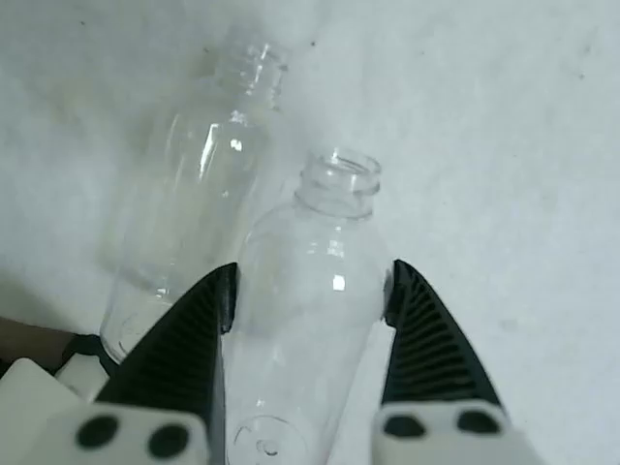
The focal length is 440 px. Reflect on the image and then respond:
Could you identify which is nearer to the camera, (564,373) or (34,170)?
(34,170)

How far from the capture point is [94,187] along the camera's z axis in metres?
0.167

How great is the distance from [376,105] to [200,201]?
3.03 inches

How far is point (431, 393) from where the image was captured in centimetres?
8.8

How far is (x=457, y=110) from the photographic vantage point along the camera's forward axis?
0.541 feet

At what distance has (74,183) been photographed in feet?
0.546

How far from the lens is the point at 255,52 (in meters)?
0.152

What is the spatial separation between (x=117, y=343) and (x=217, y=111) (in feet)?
0.371

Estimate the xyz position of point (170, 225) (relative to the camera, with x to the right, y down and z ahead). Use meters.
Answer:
(-0.059, -0.003, 0.174)

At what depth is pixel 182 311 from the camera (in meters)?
0.112

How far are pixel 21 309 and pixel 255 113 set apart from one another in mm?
131

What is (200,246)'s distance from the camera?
0.586 feet

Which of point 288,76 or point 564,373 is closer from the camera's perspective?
point 288,76

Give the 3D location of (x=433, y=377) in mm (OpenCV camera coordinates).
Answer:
(24, 31, 93)

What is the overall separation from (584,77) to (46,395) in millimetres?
235

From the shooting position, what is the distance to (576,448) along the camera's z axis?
24.1cm

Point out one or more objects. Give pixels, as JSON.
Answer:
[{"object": "clear uncapped bottle", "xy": [315, 242]}]
